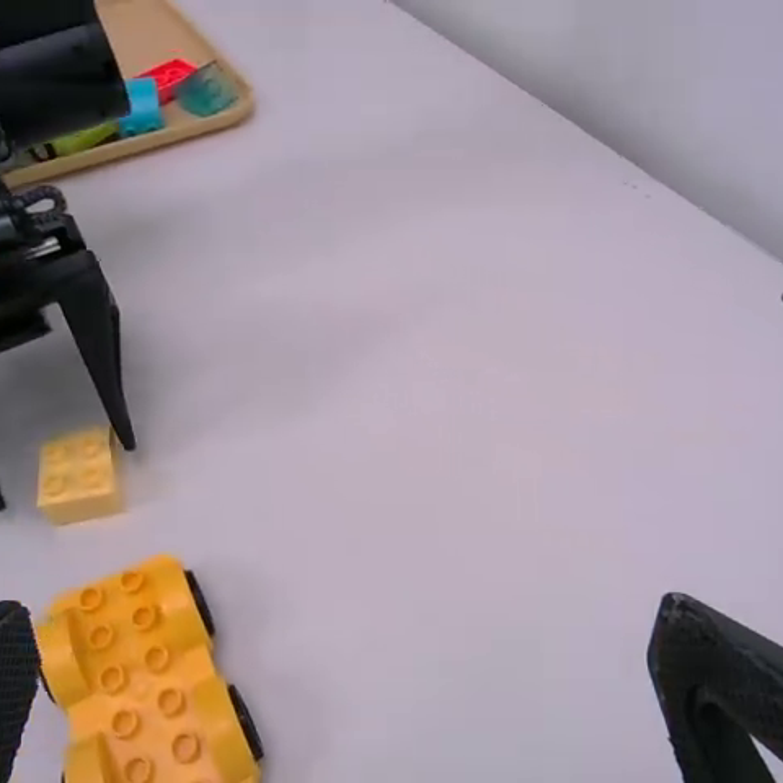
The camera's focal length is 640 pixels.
Q: Is the gripper currently to the right of the orange wheeled chassis seen at (152, 677), so that it must move left? Answer yes or no.
A: yes
Q: What's the horizontal offset of the yellow block seen at (79, 477) from the tool tip in this view? Roughly is fine.
A: 0.11 m left
Q: How far up or down in the gripper frame must the TCP shift to be aligned with the orange wheeled chassis seen at (152, 677)? Roughly is fine.
A: 0.11 m down
Q: how far ahead of the gripper tips is the yellow block seen at (79, 477) along its axis
Roughly is fine.
A: 0.16 m
